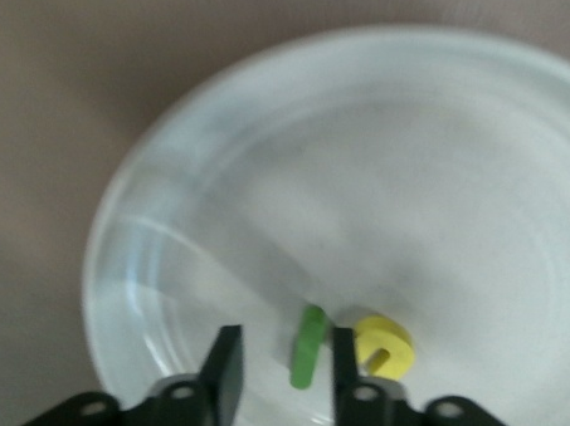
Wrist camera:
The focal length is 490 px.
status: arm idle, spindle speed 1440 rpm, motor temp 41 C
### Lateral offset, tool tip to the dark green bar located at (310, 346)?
Right 0.3 inches

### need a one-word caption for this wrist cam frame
Gripper

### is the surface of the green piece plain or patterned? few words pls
plain, solid green

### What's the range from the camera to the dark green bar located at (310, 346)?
About 6.8 inches

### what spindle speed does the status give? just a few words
1440 rpm

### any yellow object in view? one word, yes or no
yes

